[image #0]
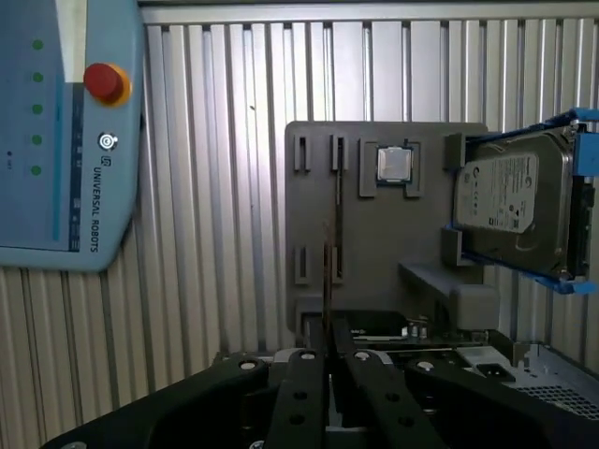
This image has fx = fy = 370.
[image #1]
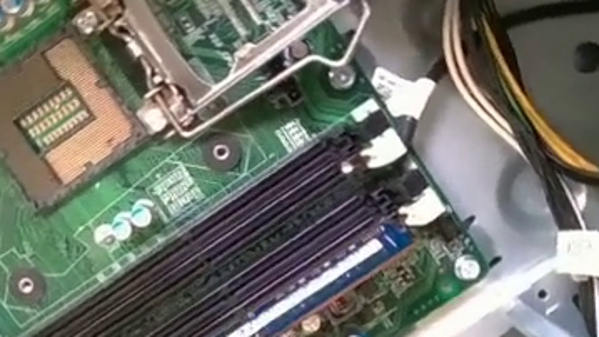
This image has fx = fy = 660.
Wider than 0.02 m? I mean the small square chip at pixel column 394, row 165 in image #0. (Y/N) Y
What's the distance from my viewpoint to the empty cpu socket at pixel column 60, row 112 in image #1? Estimated at 0.203 m.
